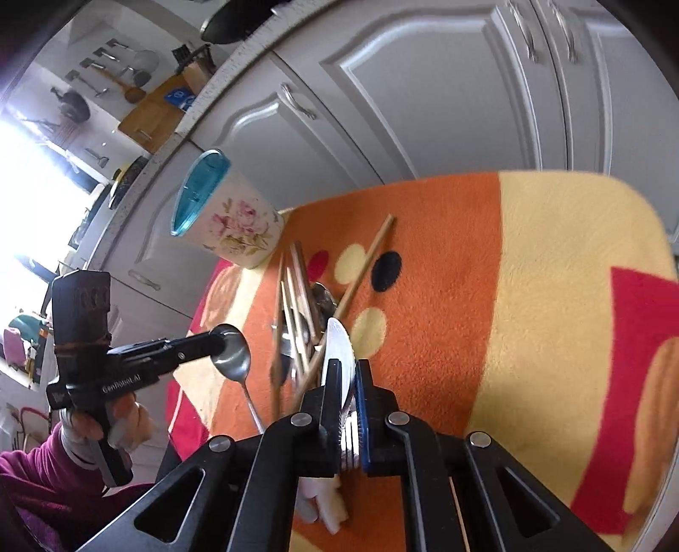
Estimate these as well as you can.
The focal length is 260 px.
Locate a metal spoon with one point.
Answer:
(232, 355)
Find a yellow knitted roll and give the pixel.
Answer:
Not in this picture.
